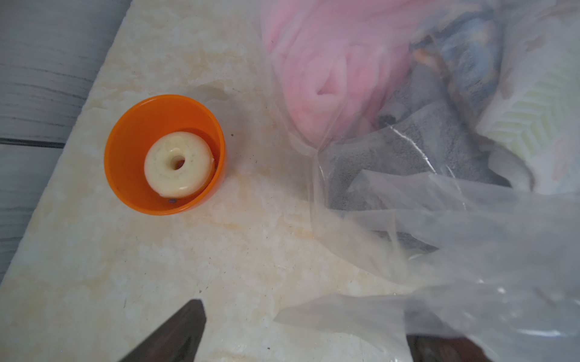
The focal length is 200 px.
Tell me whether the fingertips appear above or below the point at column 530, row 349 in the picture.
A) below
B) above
B
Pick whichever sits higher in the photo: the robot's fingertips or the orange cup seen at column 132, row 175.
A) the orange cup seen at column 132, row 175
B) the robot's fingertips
A
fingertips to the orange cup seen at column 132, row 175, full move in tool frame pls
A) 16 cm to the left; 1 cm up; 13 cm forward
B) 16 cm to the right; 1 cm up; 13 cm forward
A
